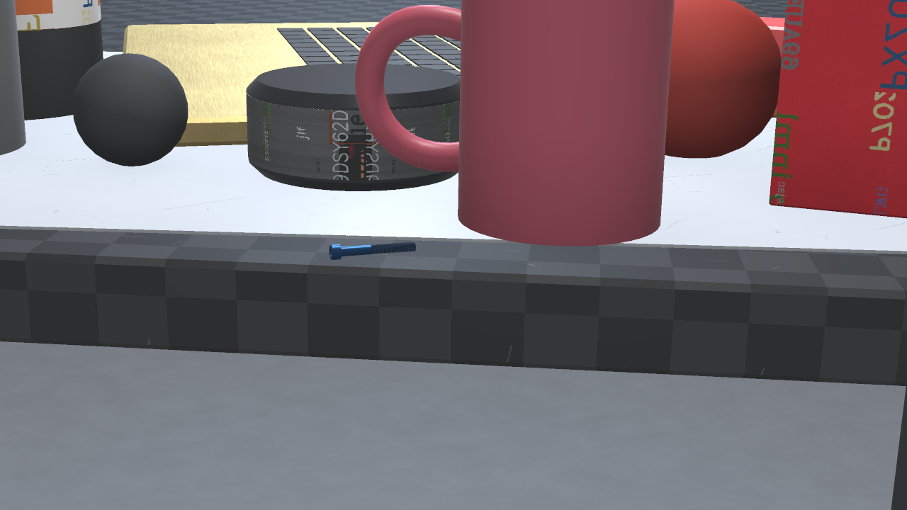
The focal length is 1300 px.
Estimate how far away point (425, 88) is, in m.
0.47
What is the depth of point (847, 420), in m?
2.02
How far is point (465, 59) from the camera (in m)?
0.41
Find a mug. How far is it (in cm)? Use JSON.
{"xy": [542, 114], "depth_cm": 39.4}
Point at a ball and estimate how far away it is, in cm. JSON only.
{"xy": [130, 110], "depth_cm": 47.7}
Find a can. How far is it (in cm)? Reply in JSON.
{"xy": [333, 132], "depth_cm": 45.9}
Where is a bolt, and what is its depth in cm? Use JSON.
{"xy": [369, 249], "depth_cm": 39.1}
